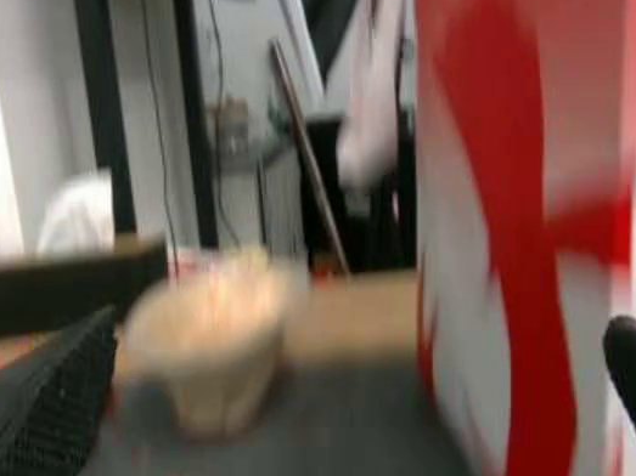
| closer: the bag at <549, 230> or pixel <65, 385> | pixel <65, 385> |
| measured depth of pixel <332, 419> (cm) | 46.6 |
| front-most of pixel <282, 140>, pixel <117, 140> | pixel <117, 140> |
